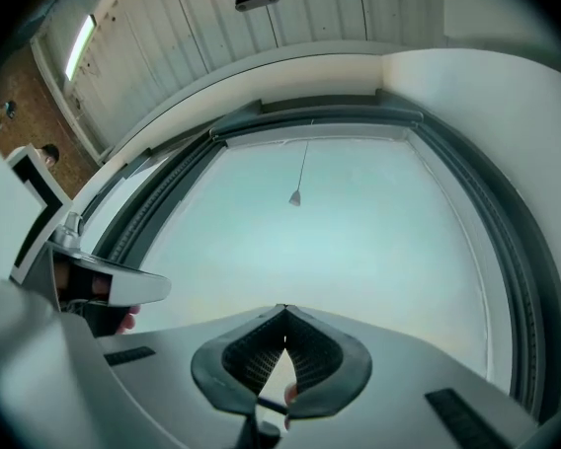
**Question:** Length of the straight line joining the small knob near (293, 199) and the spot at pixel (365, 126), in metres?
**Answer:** 0.421m

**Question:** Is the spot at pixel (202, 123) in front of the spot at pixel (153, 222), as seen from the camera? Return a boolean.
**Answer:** false

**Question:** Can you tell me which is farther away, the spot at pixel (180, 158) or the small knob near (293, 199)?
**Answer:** the spot at pixel (180, 158)

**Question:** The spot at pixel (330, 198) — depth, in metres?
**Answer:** 0.306m

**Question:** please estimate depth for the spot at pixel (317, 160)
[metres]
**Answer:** 0.417m

